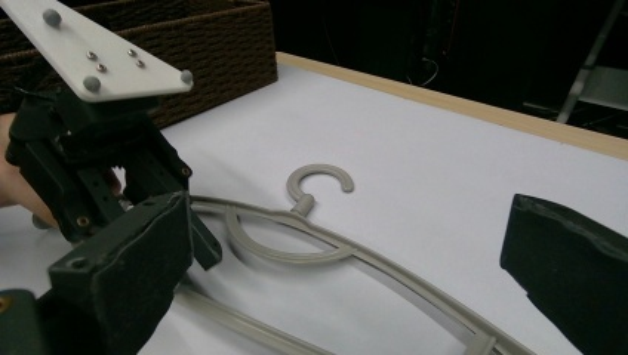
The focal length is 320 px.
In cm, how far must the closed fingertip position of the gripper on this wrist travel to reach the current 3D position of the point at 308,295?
13.7

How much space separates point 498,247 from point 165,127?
0.411m

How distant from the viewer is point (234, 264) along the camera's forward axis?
252mm

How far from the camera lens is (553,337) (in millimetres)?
193

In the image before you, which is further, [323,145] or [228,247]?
[323,145]

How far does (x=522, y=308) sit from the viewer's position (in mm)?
209

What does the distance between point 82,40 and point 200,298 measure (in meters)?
0.171

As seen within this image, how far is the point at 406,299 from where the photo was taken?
8.64 inches

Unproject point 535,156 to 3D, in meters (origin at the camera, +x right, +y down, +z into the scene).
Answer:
(0.237, -0.024, 0.339)

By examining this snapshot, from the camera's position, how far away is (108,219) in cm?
17.9

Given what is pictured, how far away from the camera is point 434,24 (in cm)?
164.2

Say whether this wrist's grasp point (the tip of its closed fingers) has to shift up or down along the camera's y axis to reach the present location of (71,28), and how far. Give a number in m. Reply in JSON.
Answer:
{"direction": "up", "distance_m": 0.077}

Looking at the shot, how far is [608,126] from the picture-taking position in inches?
63.11

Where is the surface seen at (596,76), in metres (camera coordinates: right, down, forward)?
(1.178, -0.427, 1.327)

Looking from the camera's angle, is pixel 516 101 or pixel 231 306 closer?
pixel 231 306

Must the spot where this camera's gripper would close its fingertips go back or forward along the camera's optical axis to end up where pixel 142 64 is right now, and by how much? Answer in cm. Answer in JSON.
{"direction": "forward", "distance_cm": 5.0}

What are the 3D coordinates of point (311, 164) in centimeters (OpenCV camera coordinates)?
(-0.1, -1.5, 34.4)

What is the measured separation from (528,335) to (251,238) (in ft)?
0.655

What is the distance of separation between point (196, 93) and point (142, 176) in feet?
0.870

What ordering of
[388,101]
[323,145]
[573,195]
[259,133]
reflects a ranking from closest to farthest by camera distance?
[573,195] < [323,145] < [259,133] < [388,101]

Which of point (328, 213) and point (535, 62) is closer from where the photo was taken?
point (328, 213)

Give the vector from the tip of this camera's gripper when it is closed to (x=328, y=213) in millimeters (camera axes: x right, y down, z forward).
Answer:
(5, 23, 178)

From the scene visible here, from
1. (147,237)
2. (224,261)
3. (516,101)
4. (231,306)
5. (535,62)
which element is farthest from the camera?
(516,101)

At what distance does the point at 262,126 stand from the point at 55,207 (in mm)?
277

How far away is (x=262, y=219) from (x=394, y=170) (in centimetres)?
14.4

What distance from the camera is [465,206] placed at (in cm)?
28.6

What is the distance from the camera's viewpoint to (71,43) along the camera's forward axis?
0.473ft
